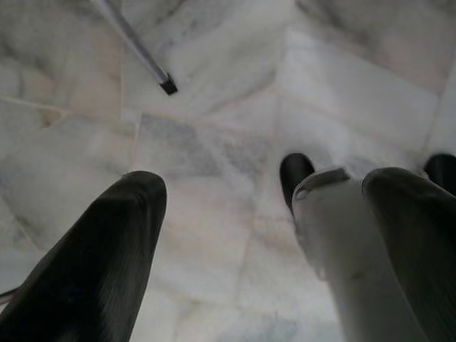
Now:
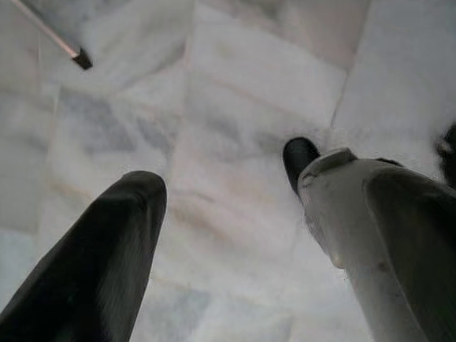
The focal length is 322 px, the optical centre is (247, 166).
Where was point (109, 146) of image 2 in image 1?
[194, 172]
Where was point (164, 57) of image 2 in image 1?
[254, 82]
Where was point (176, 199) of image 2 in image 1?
[264, 226]
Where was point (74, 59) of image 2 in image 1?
[160, 84]
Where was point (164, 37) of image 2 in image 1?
[254, 62]
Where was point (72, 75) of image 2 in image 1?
[155, 100]
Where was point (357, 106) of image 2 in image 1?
[448, 130]
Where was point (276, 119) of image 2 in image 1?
[367, 143]
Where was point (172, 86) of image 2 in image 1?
[261, 111]
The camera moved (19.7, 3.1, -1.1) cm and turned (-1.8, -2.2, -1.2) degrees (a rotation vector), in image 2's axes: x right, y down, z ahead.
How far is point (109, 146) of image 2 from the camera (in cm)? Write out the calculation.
In image 1: (194, 172)
Lens distortion: small
Corrected for the turn = (194, 172) rotated by (1.8, 2.2, 1.2) degrees = (207, 161)
Parallax in x = 207 - 109 = 98 px
Pixels from centre = 207 - 247 = -40 px
Depth = (focal length * move right - pixels from centre * move ahead) / parallax = (322 * 19.7 - (-40) * (-1.1)) / 98 = (6343.4 - 44) / 98 = 6299.4 / 98 = 64.3 cm
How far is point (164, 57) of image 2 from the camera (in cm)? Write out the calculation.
In image 1: (254, 82)
Lens distortion: small
Corrected for the turn = (254, 82) rotated by (1.8, 2.2, 1.2) degrees = (268, 71)
Parallax in x = 268 - 164 = 104 px
Pixels from centre = 268 - 247 = 21 px
Depth = (focal length * move right - pixels from centre * move ahead) / parallax = (322 * 19.7 - 21 * (-1.1)) / 104 = (6343.4 - (-23.1)) / 104 = 6366.5 / 104 = 61.2 cm
